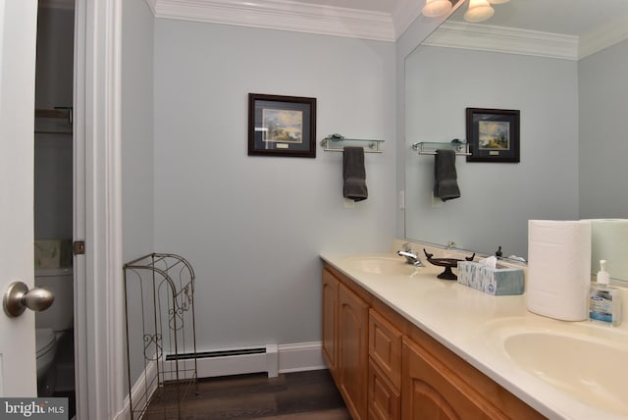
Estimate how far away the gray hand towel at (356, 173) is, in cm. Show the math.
Opposite edges: (354, 146), (355, 201)
Physical size ≈ 36.6 cm
Apparent size = √((355 - 354)² + (201 - 146)²) = 55 px
Focal length ≈ 290 px
Depth = focal length × physical size / apparent size = 290 × 36.6 / 55 = 193.0 cm
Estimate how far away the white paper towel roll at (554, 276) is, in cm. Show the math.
Opposite edges: (560, 220), (557, 319)
Physical size ≈ 28.2 cm
Apparent size = √((560 - 557)² + (319 - 220)²) = 99 px
Depth = focal length × physical size / apparent size = 290 × 28.2 / 99 = 82.6 cm
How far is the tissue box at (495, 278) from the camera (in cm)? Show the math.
Opposite edges: (457, 274), (524, 281)
Physical size ≈ 25.2 cm
Apparent size = √((524 - 457)² + (281 - 274)²) = 67 px
Depth = focal length × physical size / apparent size = 290 × 25.2 / 67 = 109.1 cm
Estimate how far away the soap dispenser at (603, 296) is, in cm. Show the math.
Opposite edges: (605, 259), (603, 322)
Physical size ≈ 17.5 cm
Apparent size = √((605 - 603)² + (322 - 259)²) = 63 px
Depth = focal length × physical size / apparent size = 290 × 17.5 / 63 = 80.6 cm
